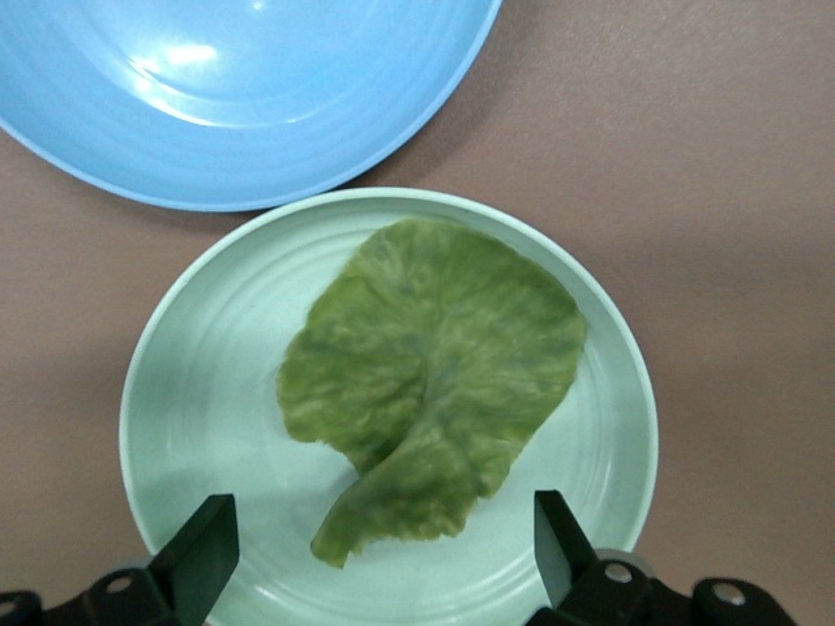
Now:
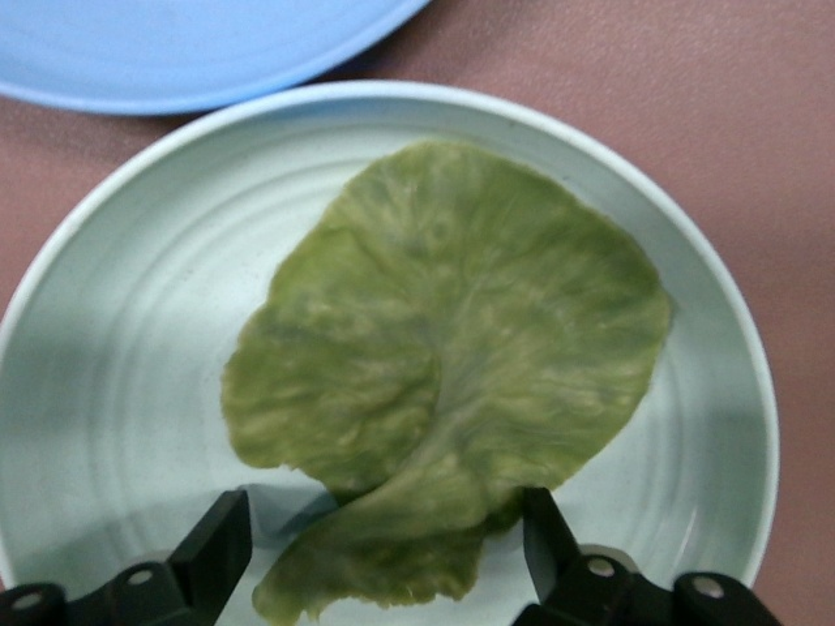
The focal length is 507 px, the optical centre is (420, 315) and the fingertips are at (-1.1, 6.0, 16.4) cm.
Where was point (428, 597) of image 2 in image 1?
[434, 536]
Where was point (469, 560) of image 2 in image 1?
[459, 506]
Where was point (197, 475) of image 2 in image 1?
[256, 448]
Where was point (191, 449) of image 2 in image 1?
[251, 429]
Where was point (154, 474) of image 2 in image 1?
[225, 447]
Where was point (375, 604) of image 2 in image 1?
[398, 541]
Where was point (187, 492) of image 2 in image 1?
[248, 461]
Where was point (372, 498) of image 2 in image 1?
[385, 463]
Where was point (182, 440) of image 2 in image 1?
[245, 423]
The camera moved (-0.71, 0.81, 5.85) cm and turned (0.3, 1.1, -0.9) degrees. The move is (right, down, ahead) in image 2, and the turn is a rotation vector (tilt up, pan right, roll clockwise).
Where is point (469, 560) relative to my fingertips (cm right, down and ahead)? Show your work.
In image 1: (459, 506)
Lens distortion: small
Without the rotation = (459, 506) rotated by (-0.3, -1.1, 0.9) degrees = (446, 509)
Parallax in y = 509 - 560 = -51 px
Pixels from centre = 509 - 315 = 194 px
Depth = (focal length * move down - pixels from centre * move ahead) / parallax = (507 * 0.81 - 194 * 5.85) / (-51) = (410.67 - 1134.9) / (-51) = -724.23 / (-51) = 14.2 cm
Right of the camera = (x - centre x) * depth / focal length = (469 - 420) * 14.2 / 507 = 1.4 cm
Down from the camera = (y - centre y) * depth / focal length = (560 - 315) * 14.2 / 507 = 6.9 cm
From the fingertips = (right, down, depth) - fingertips = (1.4, 6.9, 14.2) - (-1.1, 6.0, 16.4) = (2.5, 0.9, -2.2) cm
If I closed now, would that point be between the fingertips? maybe
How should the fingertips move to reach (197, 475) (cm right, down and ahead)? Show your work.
In image 1: (256, 448)
Lens distortion: small
Without the rotation = (256, 448) rotated by (-0.3, -1.1, 0.9) degrees = (243, 449)
Parallax in x = 243 - 197 = 46 px
Pixels from centre = 243 - 420 = -177 px
Depth = (focal length * move right - pixels from centre * move ahead) / parallax = (507 * (-0.71) - (-177) * 5.85) / 46 = (-359.97 - (-1035.45)) / 46 = 675.48 / 46 = 14.7 cm
Right of the camera = (x - centre x) * depth / focal length = (197 - 420) * 14.7 / 507 = -6.5 cm
Down from the camera = (y - centre y) * depth / focal length = (475 - 315) * 14.7 / 507 = 4.6 cm
From the fingertips = (right, down, depth) - fingertips = (-6.5, 4.6, 14.7) - (-1.1, 6.0, 16.4) = (-5.4, -1.4, -1.7) cm
If I closed now, would that point be between the fingertips? no
